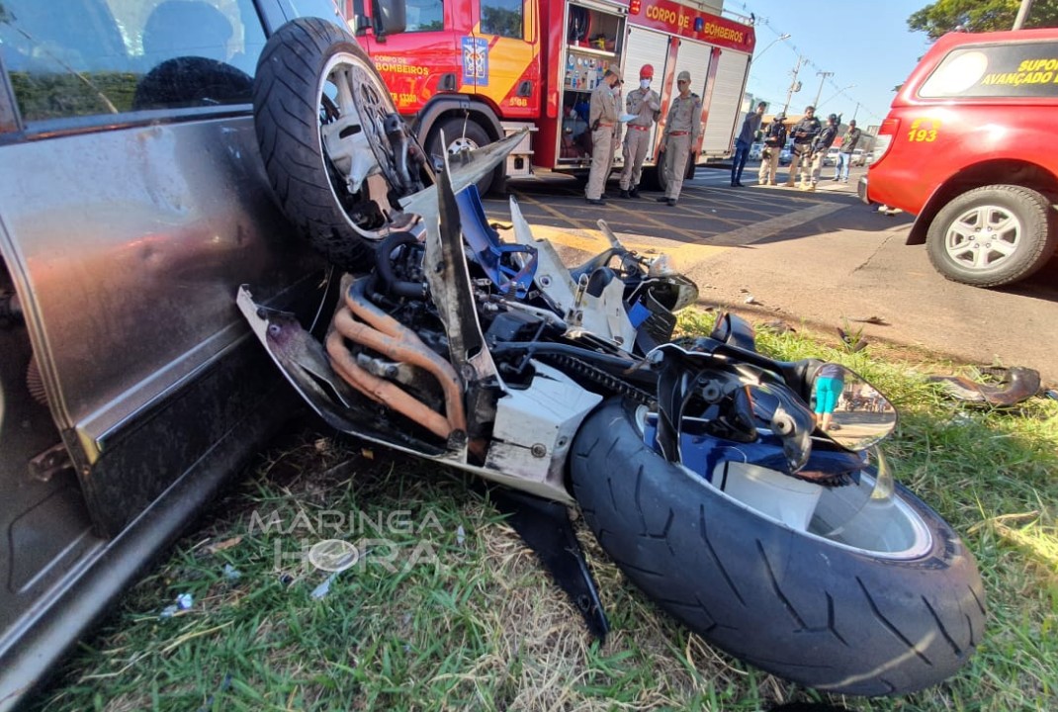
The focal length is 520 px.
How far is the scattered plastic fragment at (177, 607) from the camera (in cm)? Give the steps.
Opposite edges: (160, 613), (193, 602)
Physical size: about 8.7 cm
Size in the image = sqrt((193 - 160)^2 + (613 - 602)^2) = 35 px
Distance = focal length * physical size / size in the image = 520 * 8.7 / 35 = 129.3 cm
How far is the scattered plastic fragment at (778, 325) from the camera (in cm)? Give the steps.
Opposite edges: (759, 324), (796, 329)
Physical size: about 23.9 cm
Size in the image = sqrt((796 - 759)^2 + (329 - 324)^2) = 37 px
Distance = focal length * physical size / size in the image = 520 * 23.9 / 37 = 335.9 cm
